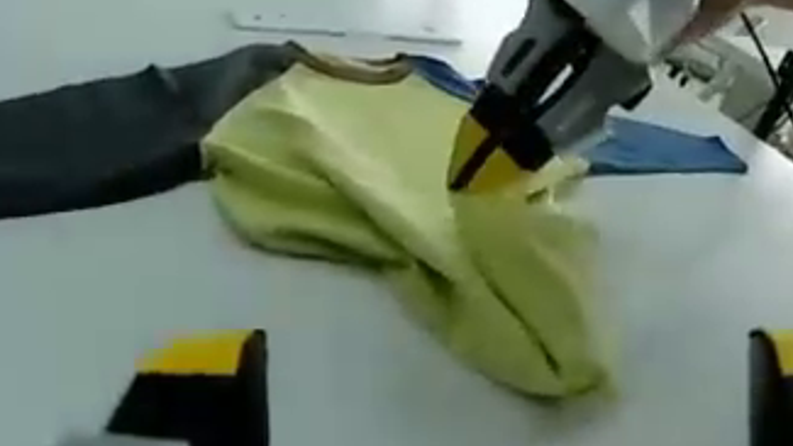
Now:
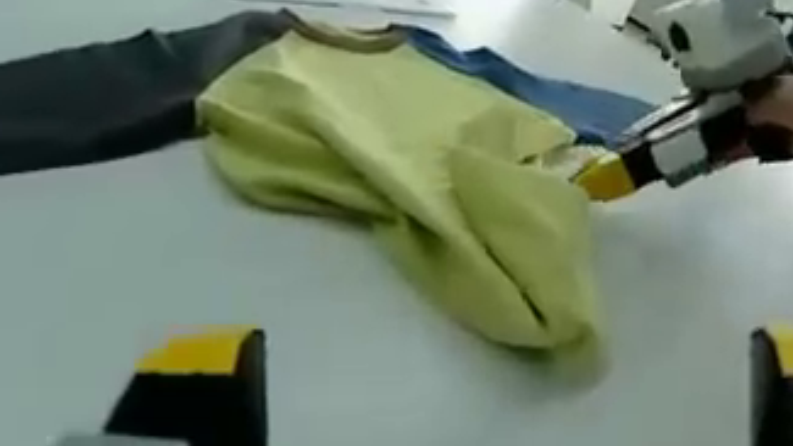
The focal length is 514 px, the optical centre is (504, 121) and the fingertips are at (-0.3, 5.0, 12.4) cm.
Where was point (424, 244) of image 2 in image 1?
[434, 288]
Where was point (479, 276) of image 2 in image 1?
[490, 321]
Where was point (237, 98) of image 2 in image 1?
[243, 138]
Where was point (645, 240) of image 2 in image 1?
[656, 274]
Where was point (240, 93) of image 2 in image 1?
[245, 133]
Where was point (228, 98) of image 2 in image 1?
[233, 138]
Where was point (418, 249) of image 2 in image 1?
[429, 294]
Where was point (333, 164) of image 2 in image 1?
[341, 206]
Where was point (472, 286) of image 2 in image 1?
[483, 331]
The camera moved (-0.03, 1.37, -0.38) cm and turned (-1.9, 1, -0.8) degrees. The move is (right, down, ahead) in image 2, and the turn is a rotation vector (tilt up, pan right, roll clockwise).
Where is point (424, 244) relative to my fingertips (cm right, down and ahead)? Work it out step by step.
Same point in image 1: (434, 288)
Lens distortion: too large to triangulate
Depth by eye ≈ 26.1 cm
Right of the camera ≈ -4.2 cm
Down from the camera ≈ 6.4 cm
From the fingertips = (right, down, depth) − fingertips = (-4.2, 6.4, 26.1) − (-0.3, 5.0, 12.4) = (-3.9, 1.4, 13.7) cm
Between the fingers? no
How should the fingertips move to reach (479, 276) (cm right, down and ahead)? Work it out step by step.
Same point in image 1: (490, 321)
Lens distortion: too large to triangulate
Depth by eye ≈ 24.0 cm
Right of the camera ≈ -1.2 cm
Down from the camera ≈ 7.5 cm
From the fingertips = (right, down, depth) − fingertips = (-1.2, 7.5, 24.0) − (-0.3, 5.0, 12.4) = (-0.9, 2.5, 11.6) cm
Between the fingers? no
